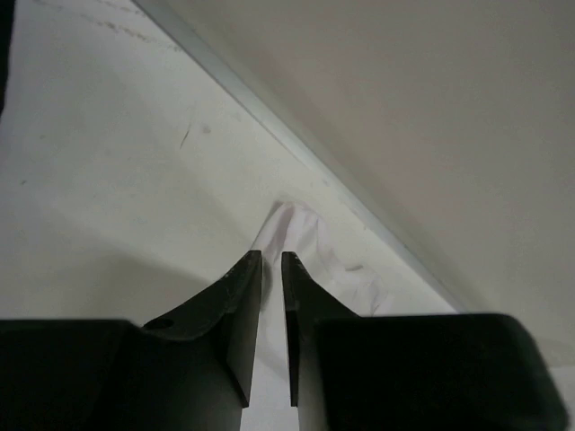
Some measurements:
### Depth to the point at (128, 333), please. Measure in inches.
approximately 1.4in

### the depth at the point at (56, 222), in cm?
approximately 22.3cm

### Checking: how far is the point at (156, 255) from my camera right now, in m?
approximately 0.260m

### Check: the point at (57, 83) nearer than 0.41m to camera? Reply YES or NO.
YES

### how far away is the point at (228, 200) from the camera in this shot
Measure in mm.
approximately 304mm

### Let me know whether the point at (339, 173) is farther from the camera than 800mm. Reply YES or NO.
NO

